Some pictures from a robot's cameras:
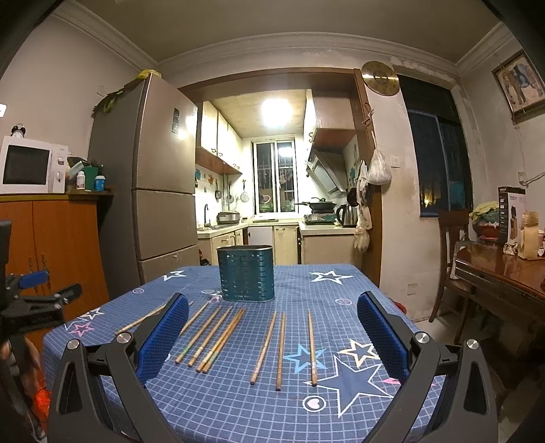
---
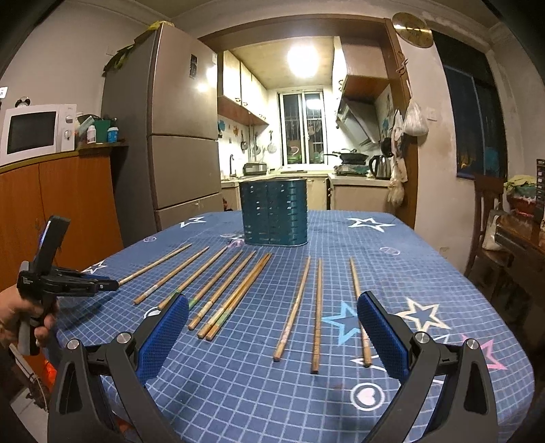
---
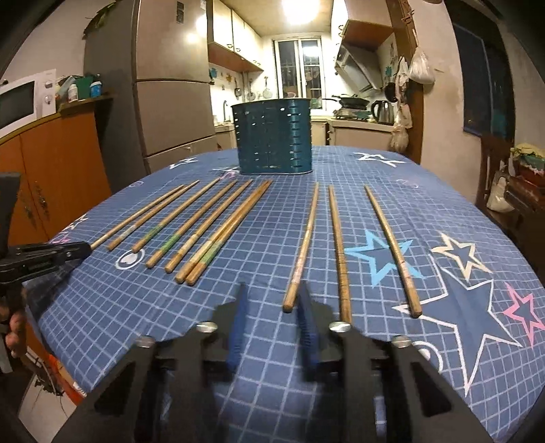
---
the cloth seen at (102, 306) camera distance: 12.2 centimetres
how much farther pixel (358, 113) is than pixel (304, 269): 150.3 centimetres
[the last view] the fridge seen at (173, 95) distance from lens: 75.8 centimetres
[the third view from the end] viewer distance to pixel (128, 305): 46.0 centimetres
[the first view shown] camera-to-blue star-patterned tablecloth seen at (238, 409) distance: 18.0 centimetres
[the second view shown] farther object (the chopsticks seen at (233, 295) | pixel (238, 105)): pixel (238, 105)
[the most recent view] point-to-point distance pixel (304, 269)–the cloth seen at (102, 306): 17.0 centimetres
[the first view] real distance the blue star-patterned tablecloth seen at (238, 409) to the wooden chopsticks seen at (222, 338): 16.8 centimetres
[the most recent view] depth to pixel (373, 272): 14.2 centimetres
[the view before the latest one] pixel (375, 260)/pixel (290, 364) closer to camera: pixel (290, 364)
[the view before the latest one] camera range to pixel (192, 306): 24.7 centimetres
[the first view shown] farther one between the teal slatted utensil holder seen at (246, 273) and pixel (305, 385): the teal slatted utensil holder seen at (246, 273)
